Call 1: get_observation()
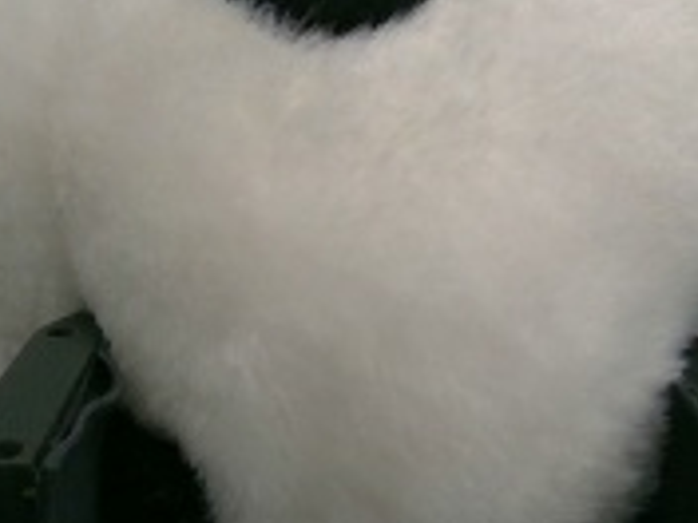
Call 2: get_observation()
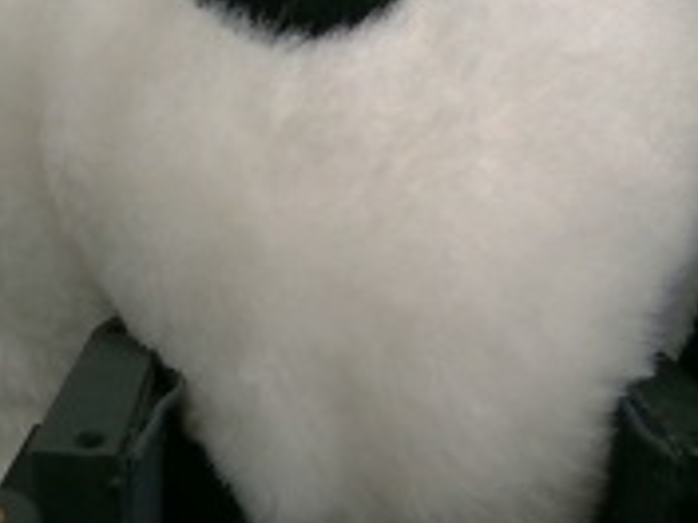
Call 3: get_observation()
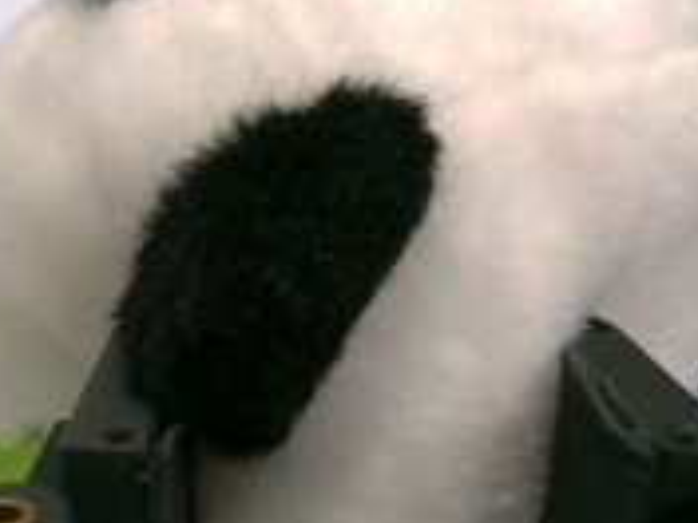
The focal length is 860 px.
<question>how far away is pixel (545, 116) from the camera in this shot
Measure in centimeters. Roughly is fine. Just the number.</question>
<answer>10</answer>
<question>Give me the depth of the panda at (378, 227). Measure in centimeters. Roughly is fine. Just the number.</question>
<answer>10</answer>
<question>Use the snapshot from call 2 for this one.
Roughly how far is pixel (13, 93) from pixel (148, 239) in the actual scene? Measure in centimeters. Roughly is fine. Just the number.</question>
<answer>2</answer>
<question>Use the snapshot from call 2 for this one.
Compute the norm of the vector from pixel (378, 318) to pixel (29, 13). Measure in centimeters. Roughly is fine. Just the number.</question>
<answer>5</answer>
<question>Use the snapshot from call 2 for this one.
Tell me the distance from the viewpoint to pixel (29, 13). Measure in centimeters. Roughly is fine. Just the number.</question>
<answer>9</answer>
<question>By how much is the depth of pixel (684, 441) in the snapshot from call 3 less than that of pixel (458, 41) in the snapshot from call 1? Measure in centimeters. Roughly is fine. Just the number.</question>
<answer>2</answer>
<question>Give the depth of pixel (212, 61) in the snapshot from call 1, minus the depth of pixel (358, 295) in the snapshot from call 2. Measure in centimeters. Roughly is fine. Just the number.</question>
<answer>2</answer>
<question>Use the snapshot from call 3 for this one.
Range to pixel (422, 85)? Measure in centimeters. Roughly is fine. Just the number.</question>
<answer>10</answer>
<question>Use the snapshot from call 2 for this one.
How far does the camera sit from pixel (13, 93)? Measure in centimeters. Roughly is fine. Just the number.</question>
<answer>9</answer>
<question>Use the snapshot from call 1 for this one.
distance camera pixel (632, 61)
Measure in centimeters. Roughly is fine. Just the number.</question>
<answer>10</answer>
